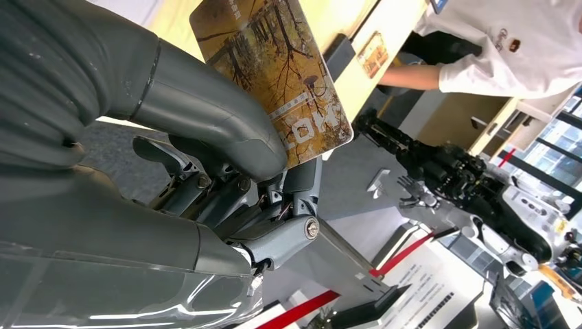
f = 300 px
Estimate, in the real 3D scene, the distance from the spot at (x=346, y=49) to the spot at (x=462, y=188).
About 171.6 centimeters, straight-line.
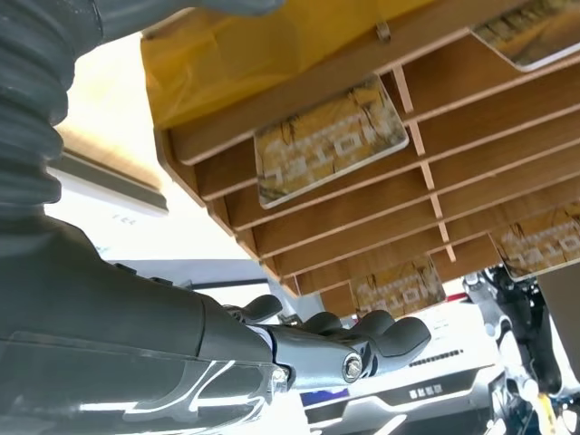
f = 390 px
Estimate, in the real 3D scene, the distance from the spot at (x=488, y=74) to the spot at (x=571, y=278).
About 20.3 centimeters, straight-line.
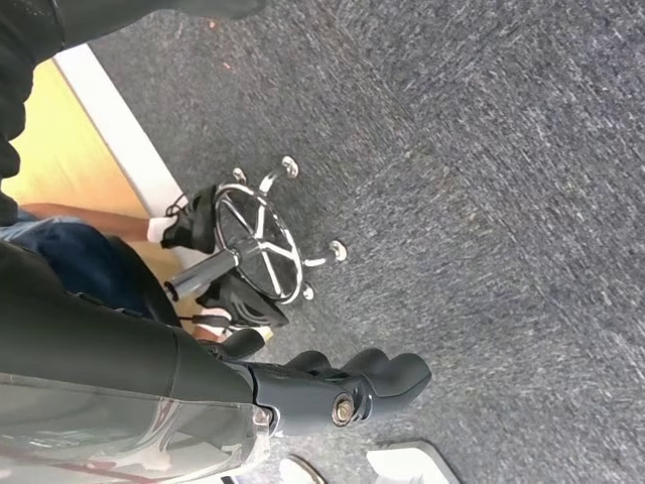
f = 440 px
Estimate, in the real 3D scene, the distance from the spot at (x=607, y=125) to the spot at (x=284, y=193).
About 46.4 centimeters, straight-line.
